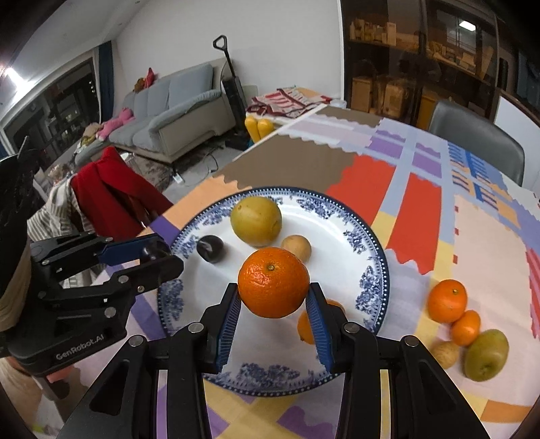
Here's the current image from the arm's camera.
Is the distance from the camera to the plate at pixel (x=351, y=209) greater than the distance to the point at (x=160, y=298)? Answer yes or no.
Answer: yes
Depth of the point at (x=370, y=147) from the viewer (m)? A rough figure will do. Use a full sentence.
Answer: The point at (x=370, y=147) lies at roughly 0.33m from the camera.
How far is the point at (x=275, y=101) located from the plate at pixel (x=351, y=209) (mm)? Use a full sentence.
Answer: Measured in 3D, the distance from the point at (x=275, y=101) to the plate at pixel (x=351, y=209) is 1267mm.
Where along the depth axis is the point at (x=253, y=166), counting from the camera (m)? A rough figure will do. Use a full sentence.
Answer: Seen from the camera, the point at (x=253, y=166) lies at a depth of 0.31m.
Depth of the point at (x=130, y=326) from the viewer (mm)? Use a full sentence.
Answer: The z-distance from the camera to the point at (x=130, y=326) is 166mm.
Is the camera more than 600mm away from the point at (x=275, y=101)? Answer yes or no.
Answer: yes
